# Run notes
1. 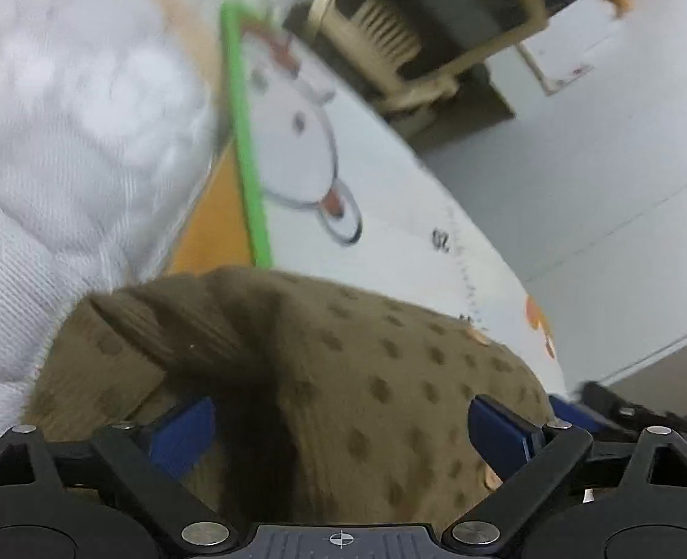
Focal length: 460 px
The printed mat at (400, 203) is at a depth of 46 centimetres.
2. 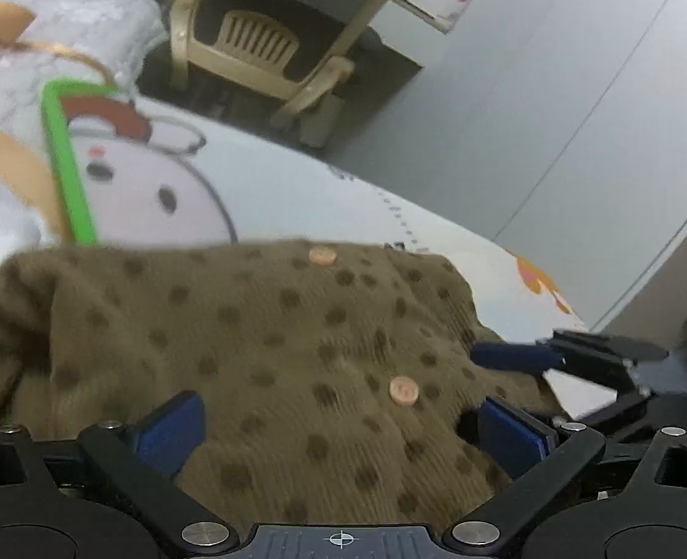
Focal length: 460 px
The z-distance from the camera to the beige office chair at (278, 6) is 99 centimetres.
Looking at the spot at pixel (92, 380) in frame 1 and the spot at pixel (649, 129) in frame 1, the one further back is the spot at pixel (649, 129) in frame 1.
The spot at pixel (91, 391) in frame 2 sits 13 centimetres from the camera.
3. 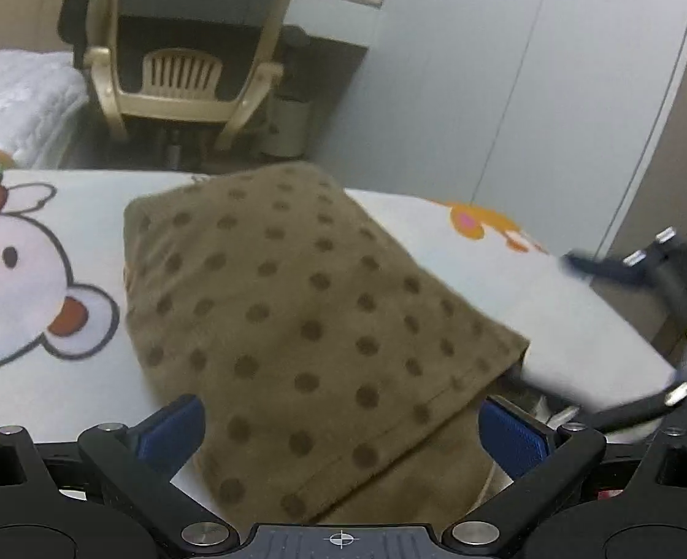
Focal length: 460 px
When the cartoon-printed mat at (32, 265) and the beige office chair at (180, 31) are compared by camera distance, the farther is the beige office chair.
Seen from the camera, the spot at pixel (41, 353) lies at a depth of 22 centimetres.
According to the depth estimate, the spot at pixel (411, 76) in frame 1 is 119 centimetres from the camera.
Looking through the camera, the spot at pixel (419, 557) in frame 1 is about 5 centimetres away.
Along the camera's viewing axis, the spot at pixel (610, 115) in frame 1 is 129 centimetres out.
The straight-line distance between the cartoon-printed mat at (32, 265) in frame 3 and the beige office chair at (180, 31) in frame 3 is 94 centimetres.
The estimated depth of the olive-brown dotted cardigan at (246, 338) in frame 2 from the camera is 19 centimetres.
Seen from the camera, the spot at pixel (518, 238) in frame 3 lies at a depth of 51 centimetres.
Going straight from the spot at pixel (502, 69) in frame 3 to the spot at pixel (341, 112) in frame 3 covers 89 centimetres.
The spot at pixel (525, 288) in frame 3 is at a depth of 42 centimetres.
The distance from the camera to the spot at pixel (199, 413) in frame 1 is 12 centimetres.
